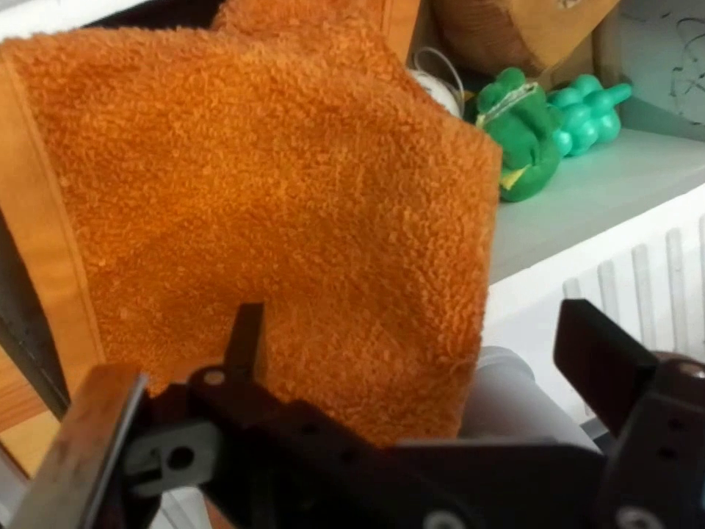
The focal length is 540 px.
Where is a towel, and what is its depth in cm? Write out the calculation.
Position in the image: (269, 190)
Edges: (5, 222), (494, 222)
Size in the image = 494 - 5 = 489 px
True size ≈ 13.8 cm
Distance from the camera = focal length * true size / size in the image = 540 * 13.8 / 489 = 15.2 cm
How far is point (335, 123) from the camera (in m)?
0.155
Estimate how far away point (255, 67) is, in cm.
15.1
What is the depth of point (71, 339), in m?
0.166
